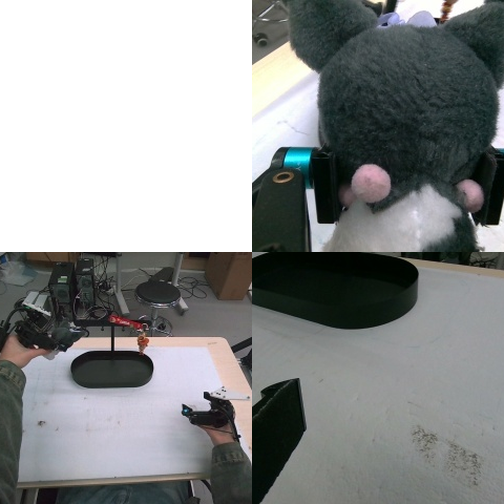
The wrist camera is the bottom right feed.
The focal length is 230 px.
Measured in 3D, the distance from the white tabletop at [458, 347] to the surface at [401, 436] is 115 millimetres.
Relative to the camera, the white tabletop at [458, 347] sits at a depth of 226 millimetres.
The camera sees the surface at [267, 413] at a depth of 69 millimetres.
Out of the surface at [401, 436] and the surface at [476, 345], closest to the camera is the surface at [401, 436].
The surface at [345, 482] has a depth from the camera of 144 millimetres.
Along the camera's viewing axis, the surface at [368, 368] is 215 millimetres out.
